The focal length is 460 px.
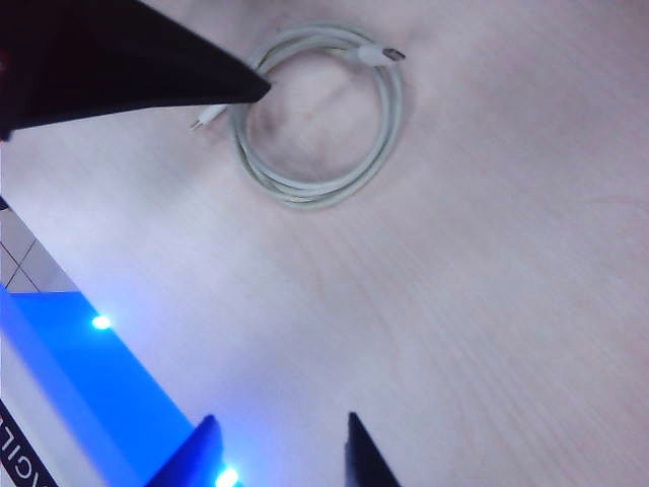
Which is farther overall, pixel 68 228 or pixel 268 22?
pixel 68 228

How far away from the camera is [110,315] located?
256mm

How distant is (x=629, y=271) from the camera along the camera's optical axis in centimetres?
17.5

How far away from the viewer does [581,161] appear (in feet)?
0.588

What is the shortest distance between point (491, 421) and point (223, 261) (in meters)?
0.142

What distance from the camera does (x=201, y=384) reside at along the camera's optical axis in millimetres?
237

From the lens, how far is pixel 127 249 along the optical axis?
252 mm

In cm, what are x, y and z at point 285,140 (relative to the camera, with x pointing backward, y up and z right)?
(-22.0, 4.8, -2.1)

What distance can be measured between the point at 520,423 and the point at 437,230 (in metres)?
0.085

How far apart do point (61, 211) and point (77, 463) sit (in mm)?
148

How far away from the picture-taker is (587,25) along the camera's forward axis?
6.99 inches

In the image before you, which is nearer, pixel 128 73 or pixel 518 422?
pixel 128 73

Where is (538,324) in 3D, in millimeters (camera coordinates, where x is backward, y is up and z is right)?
(-185, -33, 83)

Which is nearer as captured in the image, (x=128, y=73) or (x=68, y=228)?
(x=128, y=73)

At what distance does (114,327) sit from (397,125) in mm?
185

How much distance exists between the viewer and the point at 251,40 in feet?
0.737

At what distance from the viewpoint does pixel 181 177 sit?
0.786 feet
